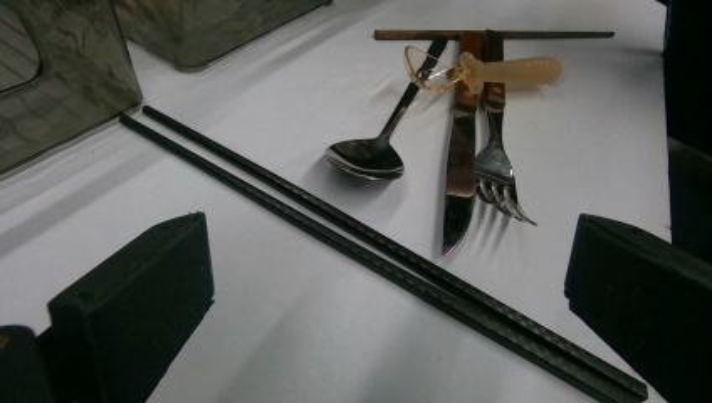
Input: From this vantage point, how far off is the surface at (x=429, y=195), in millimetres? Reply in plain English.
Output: The z-distance from the camera to the surface at (x=429, y=195) is 176 millimetres.
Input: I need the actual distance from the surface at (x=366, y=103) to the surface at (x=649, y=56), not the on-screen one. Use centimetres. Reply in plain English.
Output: A string stretched from the surface at (x=366, y=103) to the surface at (x=649, y=56) would measure 29.4 centimetres.
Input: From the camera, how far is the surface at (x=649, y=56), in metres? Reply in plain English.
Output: Along the camera's viewing axis, the surface at (x=649, y=56) is 0.329 metres out.
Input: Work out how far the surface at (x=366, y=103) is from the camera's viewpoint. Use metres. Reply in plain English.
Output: The camera is separated from the surface at (x=366, y=103) by 0.213 metres.
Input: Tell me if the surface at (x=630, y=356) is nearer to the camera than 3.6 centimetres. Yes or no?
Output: no
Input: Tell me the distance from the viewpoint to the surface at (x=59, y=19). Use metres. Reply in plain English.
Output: Measured from the camera, the surface at (x=59, y=19) is 0.129 metres away.
